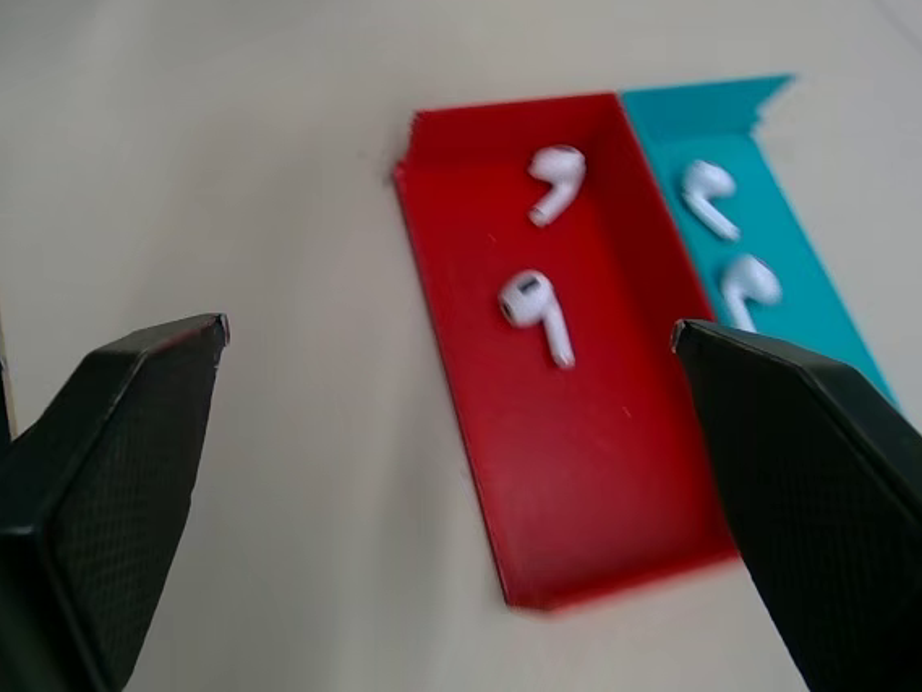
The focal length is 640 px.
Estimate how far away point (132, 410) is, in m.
0.066
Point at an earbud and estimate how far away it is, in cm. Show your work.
Pixel: (559, 166)
Endpoints: (557, 146), (557, 216)
Size in pixels = 216 - 146 = 70 px
Actual size ~ 2.9 cm
Depth = focal length * actual size / size in pixels = 640 * 2.9 / 70 = 26.5 cm
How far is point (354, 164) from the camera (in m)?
0.272
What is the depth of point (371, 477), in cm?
21.8
